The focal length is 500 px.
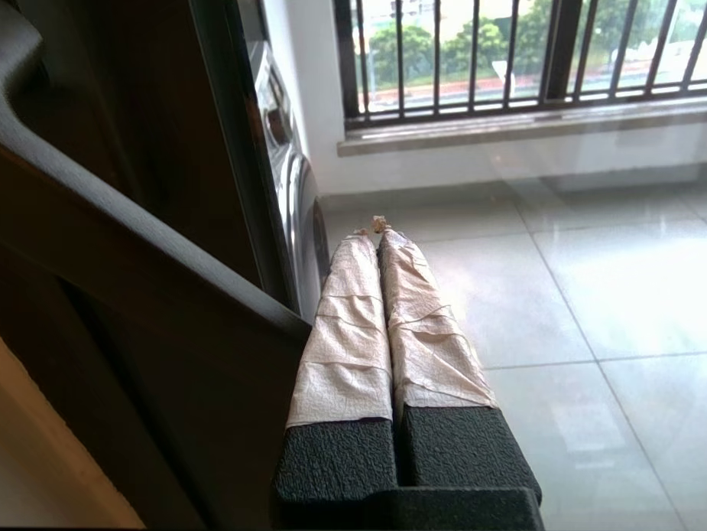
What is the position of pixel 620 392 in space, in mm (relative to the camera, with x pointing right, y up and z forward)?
(628, -299, 1183)

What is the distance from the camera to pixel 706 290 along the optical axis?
1386mm

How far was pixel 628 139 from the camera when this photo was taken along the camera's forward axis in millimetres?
1699

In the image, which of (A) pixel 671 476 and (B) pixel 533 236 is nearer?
(A) pixel 671 476

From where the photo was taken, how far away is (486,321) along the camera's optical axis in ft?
4.480

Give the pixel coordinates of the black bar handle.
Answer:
[70,200]

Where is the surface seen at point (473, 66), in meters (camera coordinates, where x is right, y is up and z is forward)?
(0.383, 0.641, 1.620)

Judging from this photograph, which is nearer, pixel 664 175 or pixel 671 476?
pixel 671 476

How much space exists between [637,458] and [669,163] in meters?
1.144

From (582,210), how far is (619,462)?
877 millimetres

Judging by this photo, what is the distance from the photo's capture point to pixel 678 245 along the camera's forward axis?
1514mm

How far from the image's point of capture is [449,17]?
1.514 m

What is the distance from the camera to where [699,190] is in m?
1.696

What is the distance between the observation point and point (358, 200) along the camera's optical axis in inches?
70.49

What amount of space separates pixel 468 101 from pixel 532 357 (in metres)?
0.901

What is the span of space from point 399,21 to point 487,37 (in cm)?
28.2

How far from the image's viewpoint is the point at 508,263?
4.990 ft
